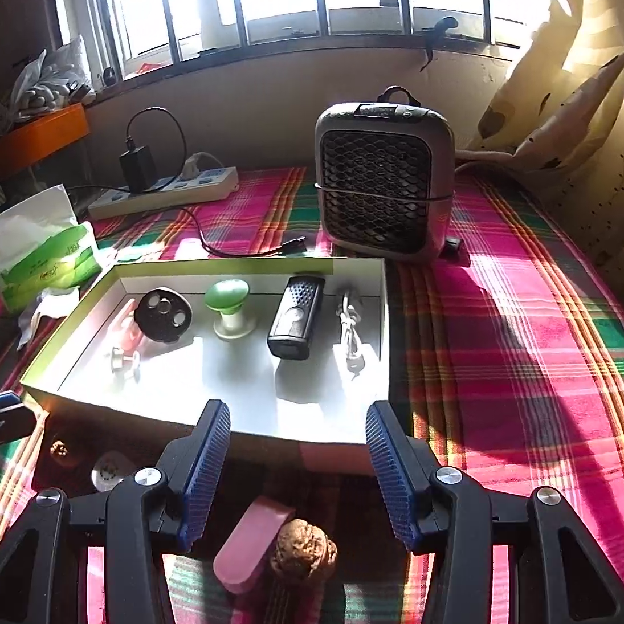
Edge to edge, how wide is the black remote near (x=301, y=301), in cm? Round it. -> 3
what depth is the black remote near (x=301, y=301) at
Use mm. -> 238
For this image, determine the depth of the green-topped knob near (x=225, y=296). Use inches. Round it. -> 9
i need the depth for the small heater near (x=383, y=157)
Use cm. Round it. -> 24
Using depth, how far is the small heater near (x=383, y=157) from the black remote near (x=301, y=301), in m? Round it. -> 0.13
